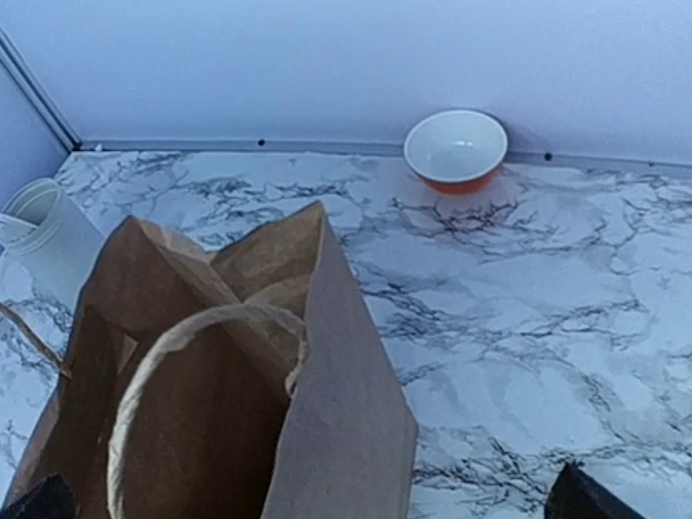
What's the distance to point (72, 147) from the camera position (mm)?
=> Its depth is about 959 millimeters.
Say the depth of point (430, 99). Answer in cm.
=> Roughly 64.5 centimeters from the viewpoint.
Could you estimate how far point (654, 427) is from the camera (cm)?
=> The camera is 42.0 centimeters from point (654, 427).
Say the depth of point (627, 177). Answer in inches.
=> That's 22.9 inches.
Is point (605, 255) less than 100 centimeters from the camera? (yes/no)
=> yes
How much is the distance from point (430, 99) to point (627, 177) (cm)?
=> Best guess: 25.6 centimeters.
